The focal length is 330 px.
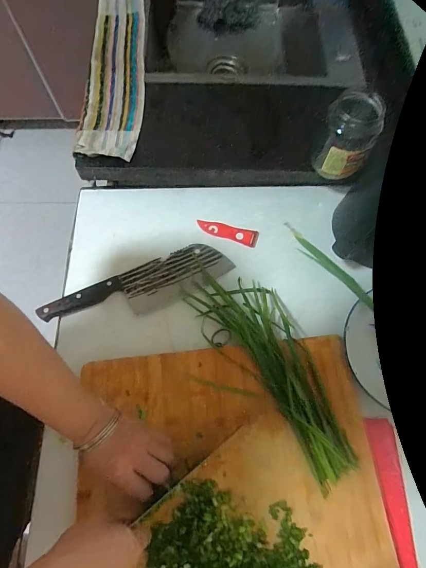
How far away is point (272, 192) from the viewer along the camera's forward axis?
60.1cm

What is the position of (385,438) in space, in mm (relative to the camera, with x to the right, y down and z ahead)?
(233, 209, 451)

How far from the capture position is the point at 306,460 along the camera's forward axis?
16.55 inches

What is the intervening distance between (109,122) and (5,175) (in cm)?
118.9

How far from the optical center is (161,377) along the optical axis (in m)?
0.459

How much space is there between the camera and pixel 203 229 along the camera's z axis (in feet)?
1.878

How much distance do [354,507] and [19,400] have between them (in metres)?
0.398

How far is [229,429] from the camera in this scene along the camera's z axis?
0.437 meters

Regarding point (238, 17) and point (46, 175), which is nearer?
point (238, 17)

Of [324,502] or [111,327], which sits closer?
[324,502]

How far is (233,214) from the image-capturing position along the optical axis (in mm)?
584

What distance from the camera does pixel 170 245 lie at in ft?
1.851

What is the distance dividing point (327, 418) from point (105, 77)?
67.1 centimetres

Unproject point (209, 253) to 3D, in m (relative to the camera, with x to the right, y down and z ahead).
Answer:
(-0.006, -0.050, 0.554)

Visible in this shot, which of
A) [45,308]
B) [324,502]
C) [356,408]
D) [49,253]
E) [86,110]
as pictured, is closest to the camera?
[324,502]

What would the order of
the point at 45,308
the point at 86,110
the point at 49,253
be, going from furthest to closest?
the point at 49,253 → the point at 86,110 → the point at 45,308

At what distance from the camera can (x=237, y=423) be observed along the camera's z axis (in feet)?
1.440

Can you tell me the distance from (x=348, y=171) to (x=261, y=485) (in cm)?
46.1

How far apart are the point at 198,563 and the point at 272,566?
0.281ft

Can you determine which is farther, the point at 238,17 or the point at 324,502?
the point at 238,17

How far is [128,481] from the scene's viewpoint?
1.204 ft

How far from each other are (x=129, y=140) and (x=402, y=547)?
695 mm

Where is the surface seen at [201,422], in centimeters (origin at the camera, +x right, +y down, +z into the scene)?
(-1.5, 18.4, 44.2)
